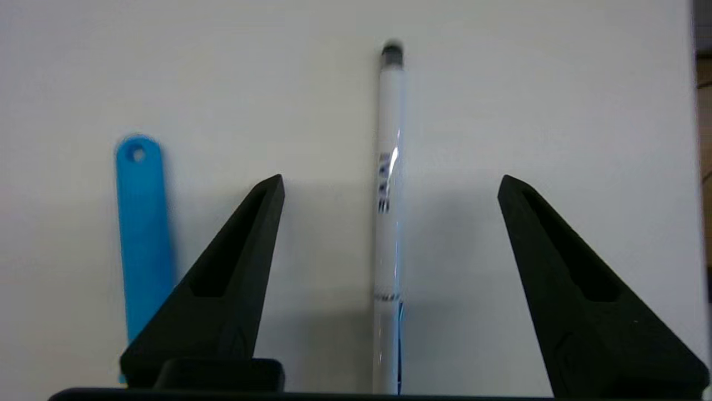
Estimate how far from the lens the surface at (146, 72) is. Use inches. 5.9in.
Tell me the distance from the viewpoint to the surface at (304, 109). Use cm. 15.6cm.
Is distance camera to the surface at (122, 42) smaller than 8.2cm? No.
